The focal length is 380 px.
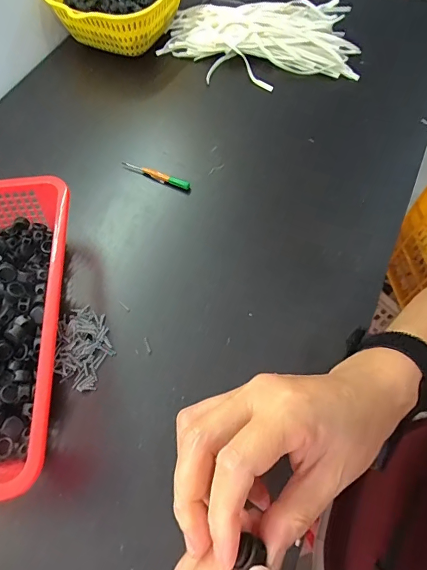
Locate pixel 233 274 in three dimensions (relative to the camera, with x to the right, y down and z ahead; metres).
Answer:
(0.023, -0.012, 0.452)

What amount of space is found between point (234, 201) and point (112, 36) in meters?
0.334

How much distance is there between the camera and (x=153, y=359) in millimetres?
387

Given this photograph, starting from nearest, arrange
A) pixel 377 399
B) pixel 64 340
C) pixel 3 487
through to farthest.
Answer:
1. pixel 377 399
2. pixel 3 487
3. pixel 64 340

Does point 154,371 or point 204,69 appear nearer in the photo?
point 154,371

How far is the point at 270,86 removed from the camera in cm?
58.3

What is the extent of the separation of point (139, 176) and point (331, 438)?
0.398 meters

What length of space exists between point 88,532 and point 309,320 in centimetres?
28.5

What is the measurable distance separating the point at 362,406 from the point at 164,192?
0.357 meters

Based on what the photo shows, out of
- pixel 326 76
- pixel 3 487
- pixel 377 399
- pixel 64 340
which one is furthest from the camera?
pixel 326 76

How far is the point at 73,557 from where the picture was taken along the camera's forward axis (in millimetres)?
313

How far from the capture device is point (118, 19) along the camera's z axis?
53.3cm

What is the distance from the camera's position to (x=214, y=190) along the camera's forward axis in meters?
0.501

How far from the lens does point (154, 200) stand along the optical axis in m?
0.481

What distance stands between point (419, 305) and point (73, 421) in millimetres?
321

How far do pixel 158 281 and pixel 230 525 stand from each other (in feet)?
0.965

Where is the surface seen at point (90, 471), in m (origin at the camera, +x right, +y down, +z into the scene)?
(-0.110, 0.166, 0.342)

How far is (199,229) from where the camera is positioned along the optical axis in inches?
18.67

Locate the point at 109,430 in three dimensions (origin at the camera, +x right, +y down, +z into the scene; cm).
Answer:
(-9.7, 13.5, 35.7)

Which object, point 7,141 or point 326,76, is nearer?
point 7,141

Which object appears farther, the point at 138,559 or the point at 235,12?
the point at 235,12

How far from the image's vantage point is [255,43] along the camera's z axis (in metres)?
0.590

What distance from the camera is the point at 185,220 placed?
1.555ft
